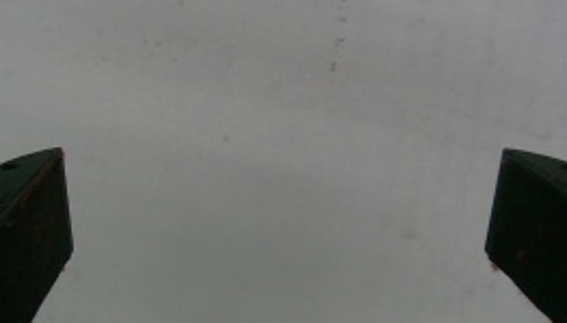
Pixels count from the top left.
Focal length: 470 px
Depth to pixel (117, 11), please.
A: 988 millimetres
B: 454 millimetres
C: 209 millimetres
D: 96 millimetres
C
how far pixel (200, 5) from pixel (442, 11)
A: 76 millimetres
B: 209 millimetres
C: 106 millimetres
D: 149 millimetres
C
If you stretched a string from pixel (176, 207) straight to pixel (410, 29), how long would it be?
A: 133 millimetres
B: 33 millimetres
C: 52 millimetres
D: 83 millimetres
A
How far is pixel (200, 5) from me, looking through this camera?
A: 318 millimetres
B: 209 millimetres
B
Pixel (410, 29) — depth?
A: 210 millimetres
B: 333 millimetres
A
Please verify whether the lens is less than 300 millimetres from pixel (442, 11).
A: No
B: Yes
B
